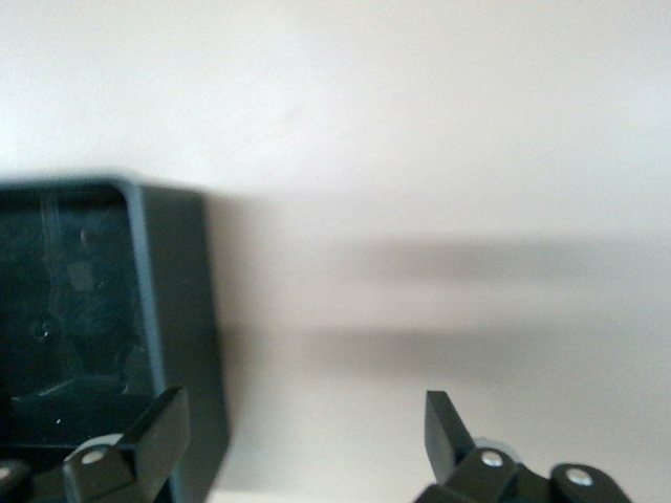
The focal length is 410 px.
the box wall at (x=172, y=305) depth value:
24 cm
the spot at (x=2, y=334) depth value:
34 cm
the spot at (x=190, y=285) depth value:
27 cm
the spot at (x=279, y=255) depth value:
30 cm
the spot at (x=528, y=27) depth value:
26 cm
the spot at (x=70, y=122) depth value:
30 cm
